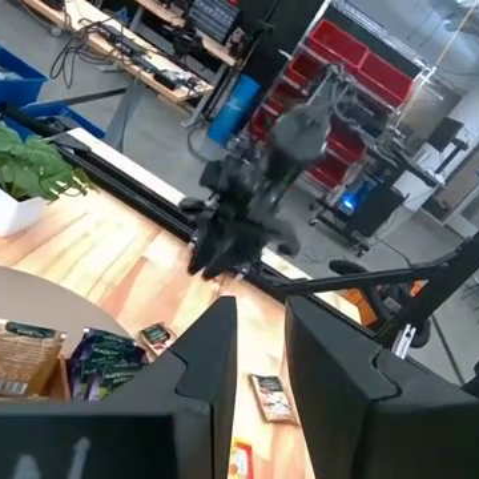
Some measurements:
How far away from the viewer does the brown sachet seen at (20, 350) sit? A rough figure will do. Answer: Roughly 375 mm
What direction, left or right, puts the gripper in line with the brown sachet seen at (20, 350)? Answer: Left
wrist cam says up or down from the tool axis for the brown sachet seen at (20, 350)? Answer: Down
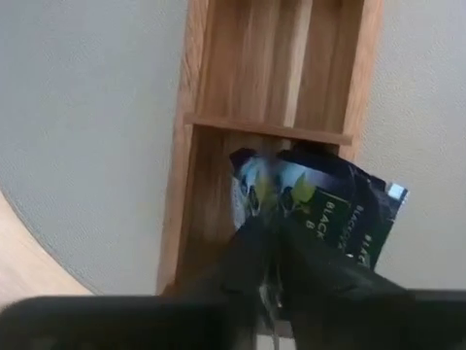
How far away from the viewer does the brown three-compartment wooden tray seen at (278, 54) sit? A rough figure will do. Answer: Roughly 168 mm
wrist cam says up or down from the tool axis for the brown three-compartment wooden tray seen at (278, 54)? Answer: Up
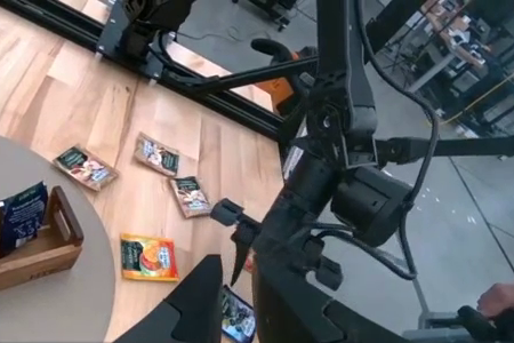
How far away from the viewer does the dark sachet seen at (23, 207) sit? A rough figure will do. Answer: Roughly 368 mm
